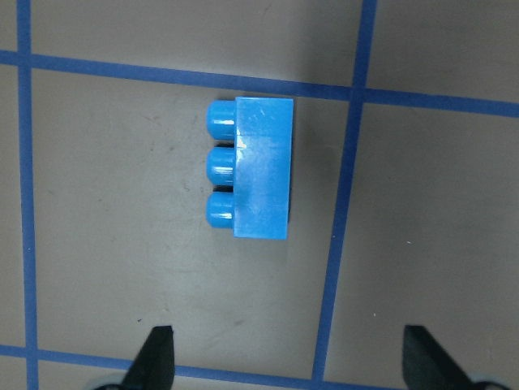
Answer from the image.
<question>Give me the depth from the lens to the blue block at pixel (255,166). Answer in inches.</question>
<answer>10in, roughly.</answer>
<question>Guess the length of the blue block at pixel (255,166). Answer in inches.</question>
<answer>4in.</answer>
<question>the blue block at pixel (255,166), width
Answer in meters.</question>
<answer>It measures about 0.06m.</answer>
